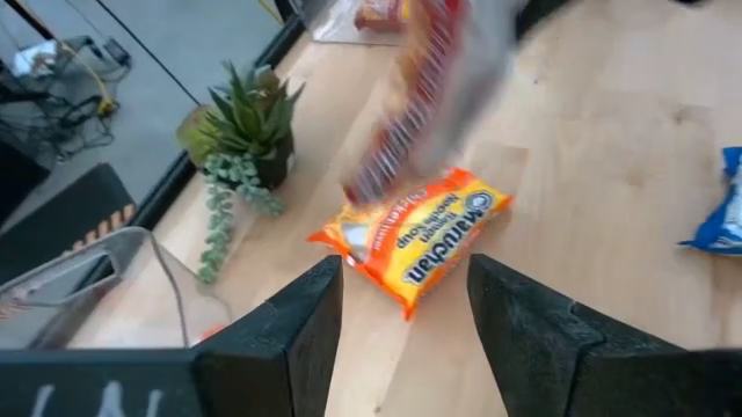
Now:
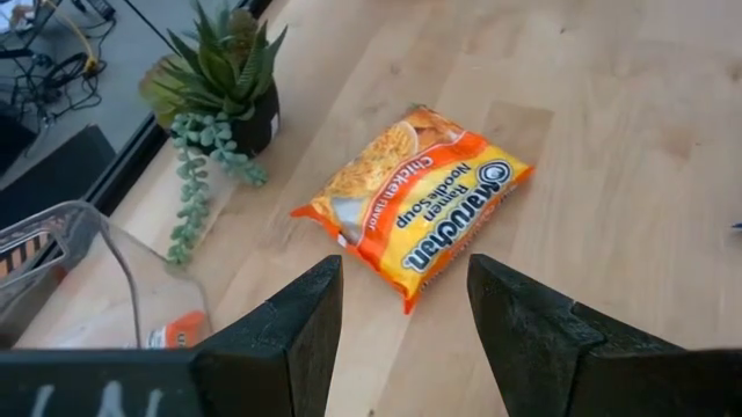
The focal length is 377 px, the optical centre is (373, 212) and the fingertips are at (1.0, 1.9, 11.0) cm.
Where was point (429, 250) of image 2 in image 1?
[425, 267]
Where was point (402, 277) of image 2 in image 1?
[402, 290]
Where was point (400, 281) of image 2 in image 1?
[400, 293]
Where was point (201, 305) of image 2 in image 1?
[226, 319]
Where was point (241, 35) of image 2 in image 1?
[265, 89]
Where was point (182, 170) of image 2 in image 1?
[211, 202]
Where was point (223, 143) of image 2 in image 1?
[248, 179]
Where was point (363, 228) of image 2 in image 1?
[369, 249]
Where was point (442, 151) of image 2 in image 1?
[435, 184]
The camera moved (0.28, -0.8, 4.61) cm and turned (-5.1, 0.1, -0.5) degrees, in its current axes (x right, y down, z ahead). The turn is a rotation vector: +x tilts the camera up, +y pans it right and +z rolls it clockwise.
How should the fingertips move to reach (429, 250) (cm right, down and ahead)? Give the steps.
Match in image 1: (425, 267)
Lens distortion: small, but the point shifts too little to triangulate reliably
Depth ≈ 23.3 cm
Right of the camera = (x − centre x) × depth ÷ focal length = (429 − 373) × 23.3 ÷ 377 = 3.5 cm
Down from the camera = (y − centre y) × depth ÷ focal length = (250 − 212) × 23.3 ÷ 377 = 2.3 cm
From the fingertips = (right, down, depth) − fingertips = (3.5, 2.3, 23.3) − (1.0, 1.9, 11.0) = (2.5, 0.4, 12.3) cm
Between the fingers? no
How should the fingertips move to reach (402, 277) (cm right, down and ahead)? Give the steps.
Match in image 1: (402, 290)
Lens distortion: small
With the camera's turn undone = (402, 290) rotated by (5.1, -0.1, 0.5) degrees = (400, 256)
Disparity in y = 256 − 277 = -21 px
Pixels from centre = 256 − 212 = 44 px
Depth = (focal length × move down − pixels from centre × move ahead) ÷ disparity = (377 × (-0.8) − 44 × 4.61) ÷ (-21) = (-301.6 − 202.84) ÷ (-21) = -504.44 ÷ (-21) = 24.0 cm
Right of the camera = (x − centre x) × depth ÷ focal length = (402 − 373) × 24.0 ÷ 377 = 1.8 cm
Down from the camera = (y − centre y) × depth ÷ focal length = (277 − 212) × 24.0 ÷ 377 = 4.1 cm
From the fingertips = (right, down, depth) − fingertips = (1.8, 4.1, 24.0) − (1.0, 1.9, 11.0) = (0.8, 2.2, 13.0) cm
Between the fingers? no
